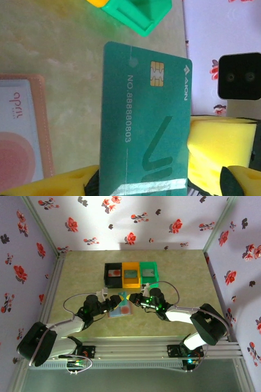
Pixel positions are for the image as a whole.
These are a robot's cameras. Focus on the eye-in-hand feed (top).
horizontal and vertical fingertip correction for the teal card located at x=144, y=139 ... 9 millimetres to the left and 11 millimetres up.
